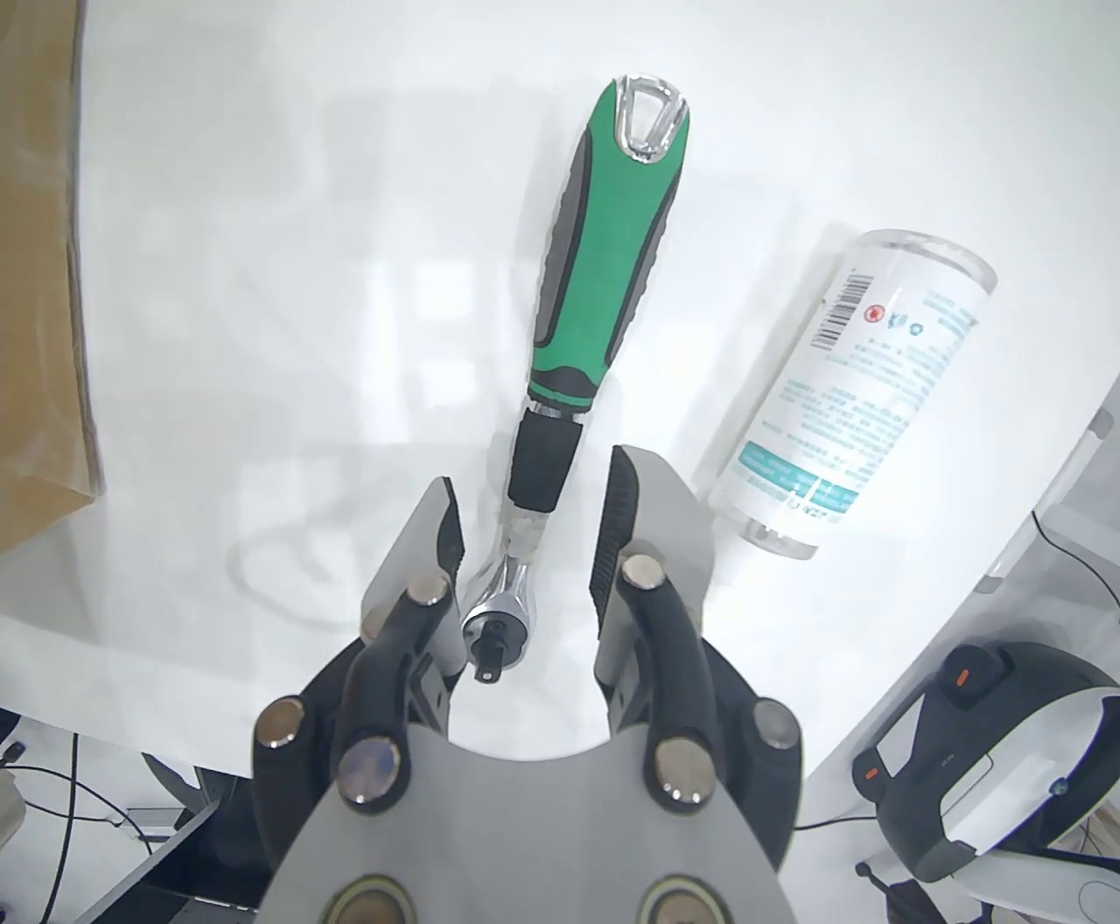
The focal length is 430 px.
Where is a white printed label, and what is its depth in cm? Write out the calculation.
Pixel: (861, 386)
Opposite edges: (757, 546), (941, 238)
Size in the image = sqrt((941 - 757)**2 + (546 - 238)**2) = 359 px
Actual size ~ 9.9 cm
Depth = focal length * actual size / size in the image = 430 * 9.9 / 359 = 11.9 cm
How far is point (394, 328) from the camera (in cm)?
13.7
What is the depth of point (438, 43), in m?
0.108
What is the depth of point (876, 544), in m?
0.179
